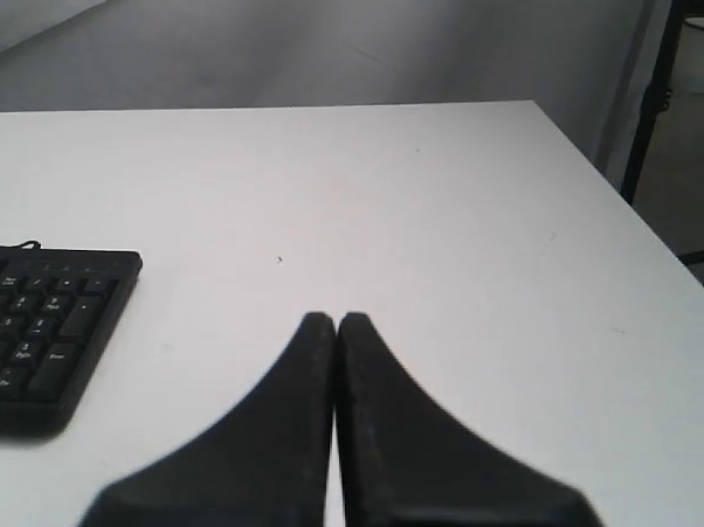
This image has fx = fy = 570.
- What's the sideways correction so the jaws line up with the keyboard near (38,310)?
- 0.177 m left.
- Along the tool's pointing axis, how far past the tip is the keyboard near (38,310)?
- 0.215 m.
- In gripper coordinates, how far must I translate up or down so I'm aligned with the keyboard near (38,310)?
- 0.100 m down.
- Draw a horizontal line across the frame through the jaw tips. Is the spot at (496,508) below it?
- Yes.
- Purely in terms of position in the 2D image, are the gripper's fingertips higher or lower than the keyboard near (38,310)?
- Lower.
